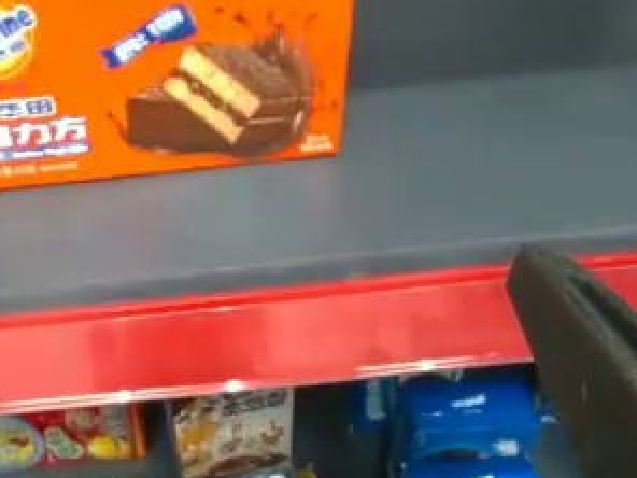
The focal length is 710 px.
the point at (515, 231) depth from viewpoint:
12 in
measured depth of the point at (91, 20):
10 in
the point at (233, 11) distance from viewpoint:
11 in
